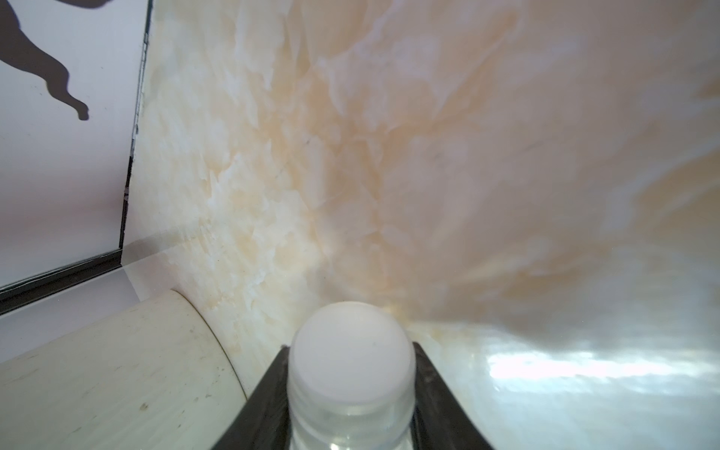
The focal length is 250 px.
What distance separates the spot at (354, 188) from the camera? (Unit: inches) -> about 4.2 inches
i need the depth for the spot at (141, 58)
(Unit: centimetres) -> about 21.9 centimetres
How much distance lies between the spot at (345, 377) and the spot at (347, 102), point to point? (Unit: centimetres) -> about 8.6 centimetres
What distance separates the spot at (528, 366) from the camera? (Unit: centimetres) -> about 8.5 centimetres
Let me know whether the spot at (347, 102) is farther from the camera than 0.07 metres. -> yes
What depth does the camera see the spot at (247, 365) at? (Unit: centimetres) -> about 25.3 centimetres
